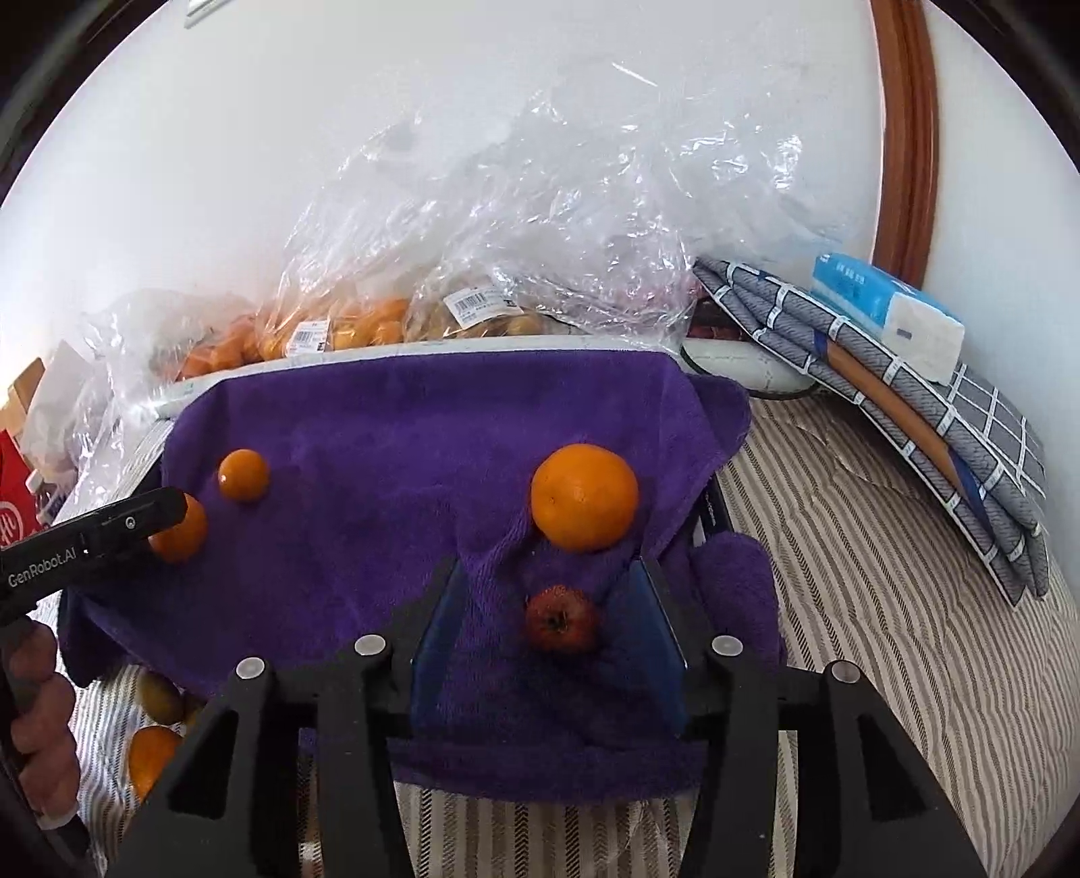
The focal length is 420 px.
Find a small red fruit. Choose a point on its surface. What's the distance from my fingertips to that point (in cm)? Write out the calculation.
Where the fingertips would meet: at (551, 574), depth ≈ 12.9 cm
Small red fruit: at (560, 617), depth ≈ 12.0 cm
Forward = object depth − fingertip depth = 12.0 − 12.9 = -0.9 cm
Right of the fingertips ≈ 0.3 cm
Down from the fingertips ≈ 1.2 cm
Straight-line distance = √(forward² + right² + down²) = √((-0.9)² + 0.3² + 1.2²) = 1.5 cm
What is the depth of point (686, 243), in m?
0.220
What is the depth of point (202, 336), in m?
0.290
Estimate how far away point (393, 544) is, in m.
0.169
